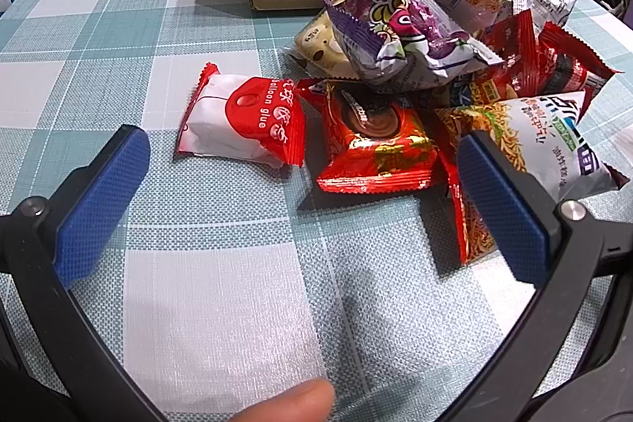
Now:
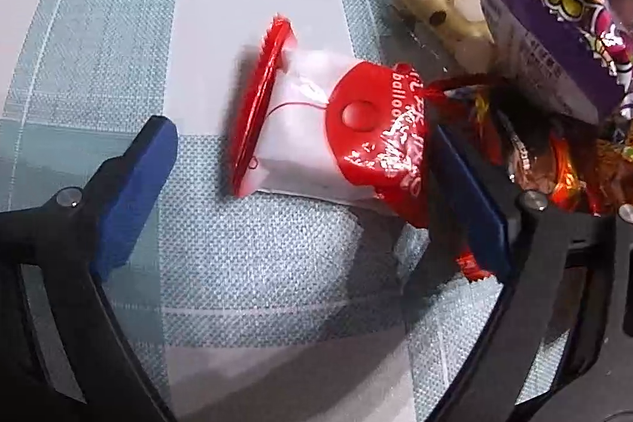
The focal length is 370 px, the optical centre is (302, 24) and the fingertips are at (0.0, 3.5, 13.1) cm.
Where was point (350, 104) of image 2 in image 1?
[243, 95]
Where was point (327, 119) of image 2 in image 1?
[227, 103]
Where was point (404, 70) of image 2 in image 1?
[283, 79]
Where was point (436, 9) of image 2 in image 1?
[317, 50]
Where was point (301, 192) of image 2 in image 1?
[221, 154]
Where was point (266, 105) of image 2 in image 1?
[194, 102]
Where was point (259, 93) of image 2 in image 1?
[193, 99]
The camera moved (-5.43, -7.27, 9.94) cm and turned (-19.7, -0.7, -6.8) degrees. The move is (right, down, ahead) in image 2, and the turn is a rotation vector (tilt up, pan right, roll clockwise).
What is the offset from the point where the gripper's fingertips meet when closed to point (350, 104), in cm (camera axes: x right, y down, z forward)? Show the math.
Same point in image 1: (243, 95)
Lens distortion: small
With the camera's turn undone = (243, 95) rotated by (19.7, 0.7, 6.8) degrees = (247, -40)
Disparity in y = -40 - 104 = -144 px
Pixels from centre = -40 - 24 = -64 px
Depth = (focal length · move down - pixels from centre · move ahead) / disparity = (370 · (-7.27) - (-64) · 9.94) / (-144) = (-2689.9 - (-636.16)) / (-144) = -2053.74 / (-144) = 14.3 cm
Right of the camera = (x - centre x) · depth / focal length = (350 - 302) · 14.3 / 370 = 1.9 cm
Down from the camera = (y - centre y) · depth / focal length = (104 - 24) · 14.3 / 370 = 3.1 cm
Offset = (right, down, depth) - fingertips = (1.9, 3.1, 14.3) - (0.0, 3.5, 13.1) = (1.9, -0.4, 1.2) cm
Would the fingertips close on that exact spot? maybe
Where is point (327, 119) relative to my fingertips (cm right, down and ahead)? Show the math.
Same point in image 1: (227, 103)
Lens distortion: small
With the camera's turn undone = (227, 103) rotated by (19.7, 0.7, 6.8) degrees = (231, -35)
Disparity in y = -35 - 119 = -154 px
Pixels from centre = -35 - 24 = -59 px
Depth = (focal length · move down - pixels from centre · move ahead) / disparity = (370 · (-7.27) - (-59) · 9.94) / (-154) = (-2689.9 - (-586.46)) / (-154) = -2103.44 / (-154) = 13.7 cm
Right of the camera = (x - centre x) · depth / focal length = (327 - 302) · 13.7 / 370 = 0.9 cm
Down from the camera = (y - centre y) · depth / focal length = (119 - 24) · 13.7 / 370 = 3.5 cm
Offset = (right, down, depth) - fingertips = (0.9, 3.5, 13.7) - (0.0, 3.5, 13.1) = (0.9, 0.0, 0.6) cm
Would the fingertips close on that exact spot? yes
